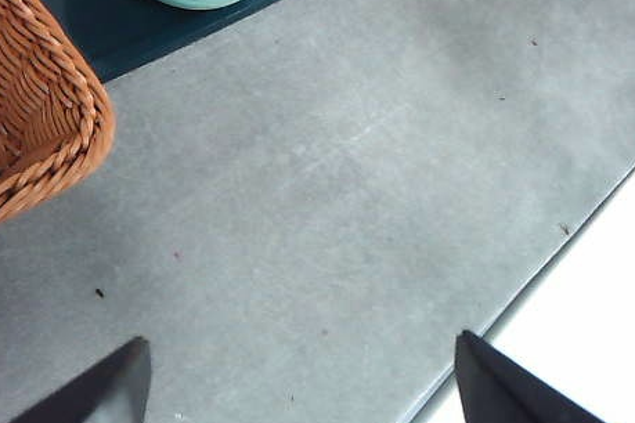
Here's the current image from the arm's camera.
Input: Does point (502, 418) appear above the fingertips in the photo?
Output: Nope.
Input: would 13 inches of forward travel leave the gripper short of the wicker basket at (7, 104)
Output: Nope.
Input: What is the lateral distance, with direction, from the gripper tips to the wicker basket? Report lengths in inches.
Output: Left: 5.7 inches.
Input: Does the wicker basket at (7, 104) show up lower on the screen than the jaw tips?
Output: Nope.
